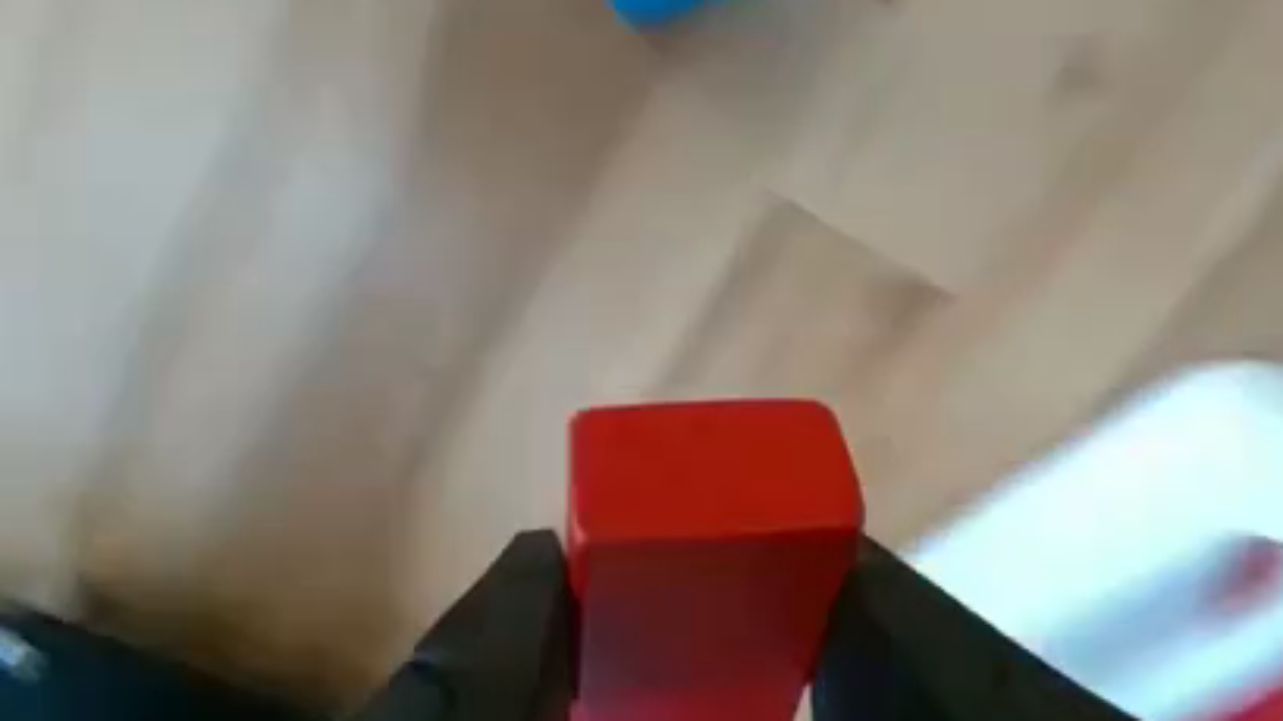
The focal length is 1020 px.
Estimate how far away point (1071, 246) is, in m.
0.215
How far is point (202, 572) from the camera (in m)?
0.248
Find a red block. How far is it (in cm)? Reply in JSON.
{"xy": [707, 615], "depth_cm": 9.3}
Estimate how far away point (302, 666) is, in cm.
26.1
